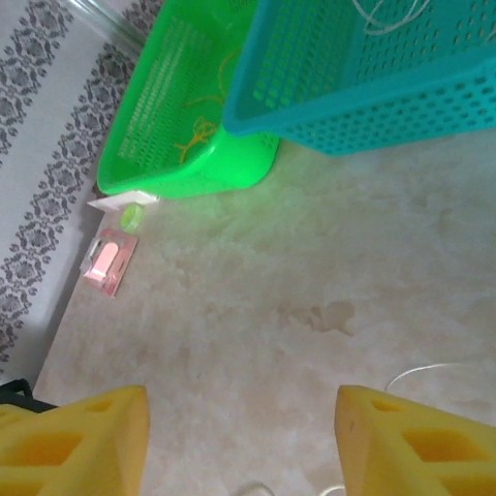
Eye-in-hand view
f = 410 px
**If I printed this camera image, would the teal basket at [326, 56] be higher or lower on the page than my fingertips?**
Higher

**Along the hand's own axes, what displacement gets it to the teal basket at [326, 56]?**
Right: 8.5 cm / up: 7.3 cm / forward: 36.9 cm

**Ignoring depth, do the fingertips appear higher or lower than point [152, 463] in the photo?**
Higher

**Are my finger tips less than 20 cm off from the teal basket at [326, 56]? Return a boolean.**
False

